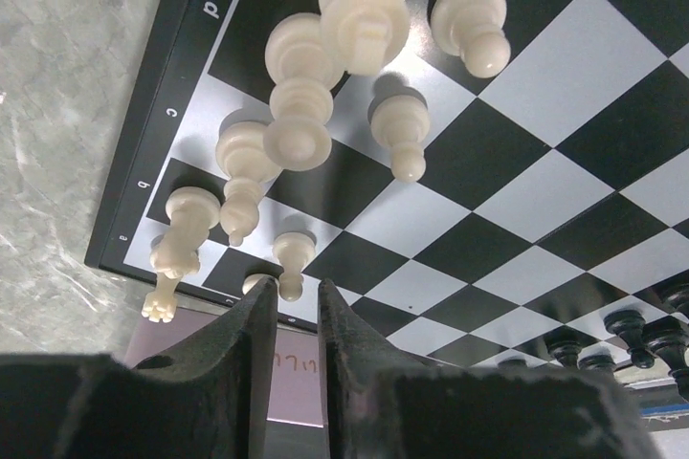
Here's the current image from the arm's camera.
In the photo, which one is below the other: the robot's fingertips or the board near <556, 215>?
The robot's fingertips.
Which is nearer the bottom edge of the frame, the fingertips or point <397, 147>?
The fingertips.
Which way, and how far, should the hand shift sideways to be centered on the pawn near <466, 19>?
Right: 3.8 centimetres.
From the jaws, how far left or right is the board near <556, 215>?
Right: 8.9 centimetres.
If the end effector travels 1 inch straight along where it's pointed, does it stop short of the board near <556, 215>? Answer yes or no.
No.
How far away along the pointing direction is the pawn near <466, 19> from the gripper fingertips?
~0.8 centimetres.
